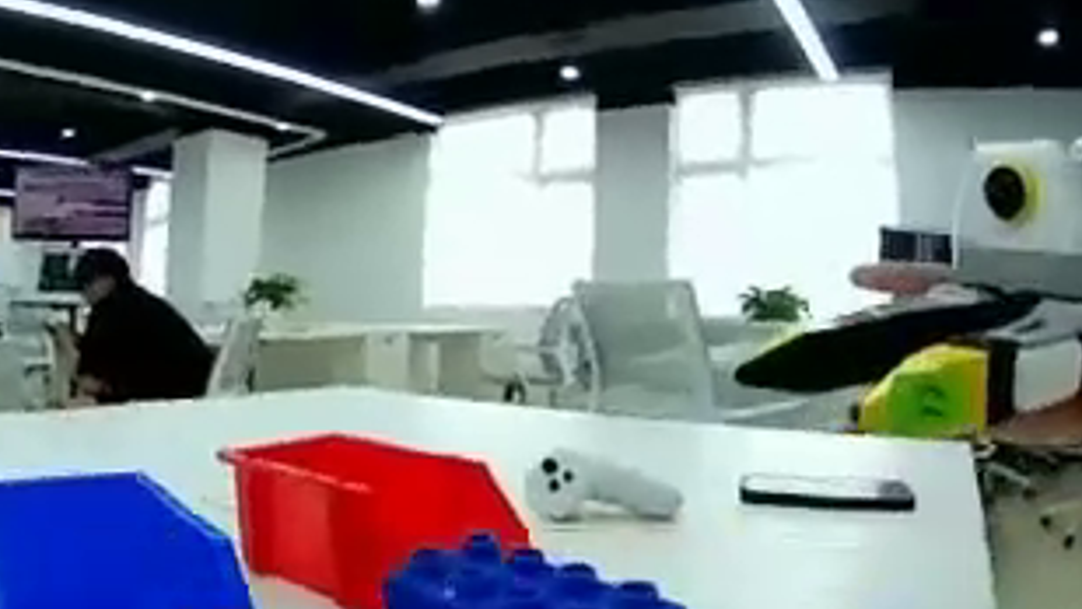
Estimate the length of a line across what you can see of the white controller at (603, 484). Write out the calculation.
True size ≈ 11.6 cm
Edges: (526, 484), (667, 484)
Size in the image = 667 - 526 = 141 px
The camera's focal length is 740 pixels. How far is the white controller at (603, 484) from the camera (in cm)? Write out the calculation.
Distance from the camera = focal length · true size / size in the image = 740 · 11.6 / 141 = 60.9 cm
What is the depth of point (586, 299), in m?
2.045
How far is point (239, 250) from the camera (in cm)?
565.2
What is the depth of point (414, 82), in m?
4.975
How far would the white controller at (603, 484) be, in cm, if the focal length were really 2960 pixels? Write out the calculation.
Distance from the camera = focal length · true size / size in the image = 2960 · 11.6 / 141 = 243.5 cm
